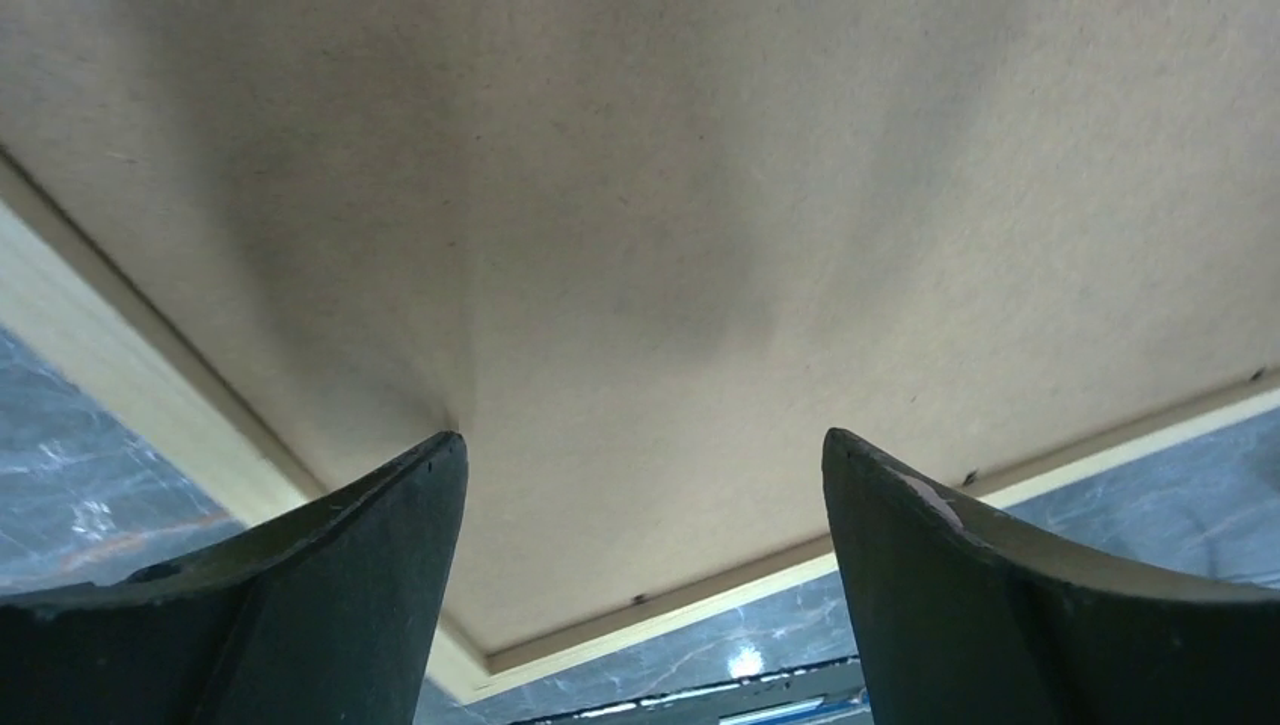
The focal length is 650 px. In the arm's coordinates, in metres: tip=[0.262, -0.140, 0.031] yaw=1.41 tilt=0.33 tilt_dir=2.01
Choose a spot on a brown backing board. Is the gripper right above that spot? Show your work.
Brown backing board: at (637, 234)
Where the gripper would land: (618, 383)
Error right in the image ≈ 0.005 m
Error up in the image ≈ 0.042 m
Image right, in the arm's axes = (cos(yaw), sin(yaw)) = (cos(1.41), sin(1.41)) = (0.160, 0.987)
Image up, in the arm's axes = (-sin(yaw), cos(yaw)) = (-0.987, 0.160)
Move = error right × image right + error up × image up = 0.005 × (0.160, 0.987) + 0.042 × (-0.987, 0.160) = (-0.041, 0.012) m
Goal = tip + move = (0.262, -0.140) + (-0.041, 0.012) = (0.221, -0.128) m
Distance to move = √((-0.041)² + 0.012²) = 0.043 m
Lined up (within 0.02 m)? 0.043 ≥ 0.02, so no
